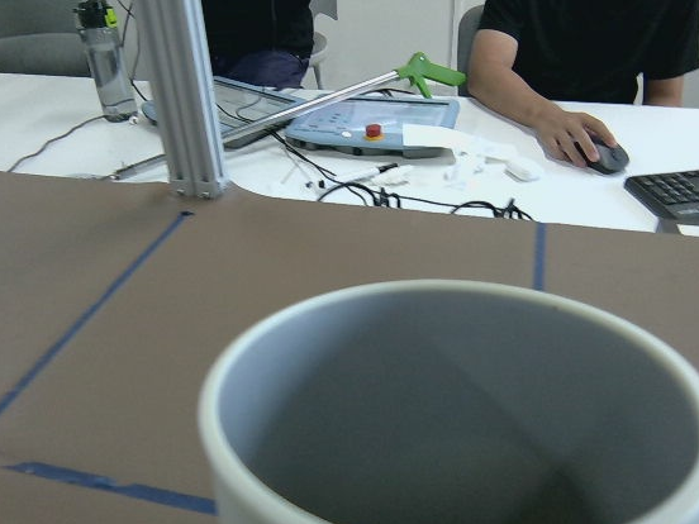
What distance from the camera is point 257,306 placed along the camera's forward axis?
21.24 inches

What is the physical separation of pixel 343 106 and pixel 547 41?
48.3cm

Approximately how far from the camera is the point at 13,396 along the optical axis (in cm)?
45.9

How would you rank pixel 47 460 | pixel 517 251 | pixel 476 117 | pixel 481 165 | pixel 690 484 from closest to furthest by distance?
pixel 690 484 → pixel 47 460 → pixel 517 251 → pixel 481 165 → pixel 476 117

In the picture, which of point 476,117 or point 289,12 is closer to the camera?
point 476,117

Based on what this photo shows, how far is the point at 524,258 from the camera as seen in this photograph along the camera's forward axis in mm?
584

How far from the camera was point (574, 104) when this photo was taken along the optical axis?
47.62 inches

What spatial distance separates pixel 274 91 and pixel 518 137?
20.00 inches

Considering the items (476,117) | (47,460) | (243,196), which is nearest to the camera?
(47,460)

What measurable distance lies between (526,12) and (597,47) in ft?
0.555

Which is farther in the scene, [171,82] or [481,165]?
[481,165]

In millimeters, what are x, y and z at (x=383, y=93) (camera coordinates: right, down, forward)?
(71, -356, 1238)

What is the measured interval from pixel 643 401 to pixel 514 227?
1.679ft

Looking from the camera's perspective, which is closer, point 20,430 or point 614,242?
point 20,430

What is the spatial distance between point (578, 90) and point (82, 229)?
1.074 metres

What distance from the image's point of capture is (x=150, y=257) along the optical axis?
0.614 metres

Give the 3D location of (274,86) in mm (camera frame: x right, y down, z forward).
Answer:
(-190, -443, 1491)

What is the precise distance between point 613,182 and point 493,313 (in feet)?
2.792

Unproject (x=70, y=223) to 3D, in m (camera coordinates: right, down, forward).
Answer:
(-0.321, -0.044, 0.680)

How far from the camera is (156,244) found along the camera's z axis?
0.635m

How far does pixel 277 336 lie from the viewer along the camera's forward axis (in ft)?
0.482

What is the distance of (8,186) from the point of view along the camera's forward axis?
762 millimetres

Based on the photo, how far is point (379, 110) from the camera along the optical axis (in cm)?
112.5
